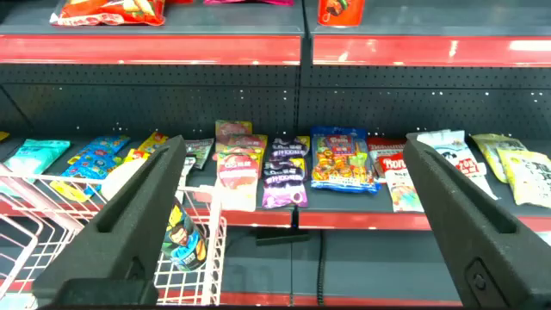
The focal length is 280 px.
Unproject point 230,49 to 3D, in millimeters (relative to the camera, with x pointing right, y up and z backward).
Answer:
(-64, 157, -395)

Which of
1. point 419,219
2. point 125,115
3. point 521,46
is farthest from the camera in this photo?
point 125,115

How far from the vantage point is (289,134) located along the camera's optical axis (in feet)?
2.878

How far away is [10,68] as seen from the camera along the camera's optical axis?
30.02 inches

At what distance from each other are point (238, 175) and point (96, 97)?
494mm

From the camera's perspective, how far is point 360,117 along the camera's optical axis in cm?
82.9

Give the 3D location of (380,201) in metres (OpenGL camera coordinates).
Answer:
(0.255, -0.100, -0.678)

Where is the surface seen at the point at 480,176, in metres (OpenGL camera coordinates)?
(0.517, -0.043, -0.701)

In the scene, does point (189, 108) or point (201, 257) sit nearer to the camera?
point (201, 257)

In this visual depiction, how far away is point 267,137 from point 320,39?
0.480 meters

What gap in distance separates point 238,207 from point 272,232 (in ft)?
1.231

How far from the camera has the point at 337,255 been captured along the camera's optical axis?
3.325 ft

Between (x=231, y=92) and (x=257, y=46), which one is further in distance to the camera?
(x=231, y=92)

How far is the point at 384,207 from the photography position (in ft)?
2.182

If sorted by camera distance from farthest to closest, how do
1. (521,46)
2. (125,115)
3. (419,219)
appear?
(125,115), (419,219), (521,46)

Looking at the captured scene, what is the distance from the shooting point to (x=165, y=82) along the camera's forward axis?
2.529ft

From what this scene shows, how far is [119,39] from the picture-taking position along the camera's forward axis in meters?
0.405

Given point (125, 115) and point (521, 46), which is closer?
point (521, 46)

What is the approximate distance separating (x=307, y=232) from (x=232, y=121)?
0.504m

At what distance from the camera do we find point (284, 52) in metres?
0.392

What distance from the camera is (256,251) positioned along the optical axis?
40.30 inches

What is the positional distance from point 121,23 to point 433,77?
72.3cm

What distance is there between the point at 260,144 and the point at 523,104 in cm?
74.9
